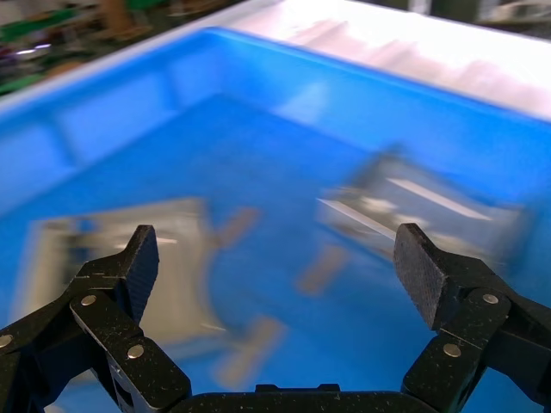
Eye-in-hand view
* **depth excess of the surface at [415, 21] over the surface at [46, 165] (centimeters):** 29
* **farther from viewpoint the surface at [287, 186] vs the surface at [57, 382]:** surface at [287, 186]
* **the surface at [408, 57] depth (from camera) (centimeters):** 56
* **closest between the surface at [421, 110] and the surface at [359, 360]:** surface at [359, 360]
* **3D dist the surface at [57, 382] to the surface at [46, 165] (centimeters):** 28
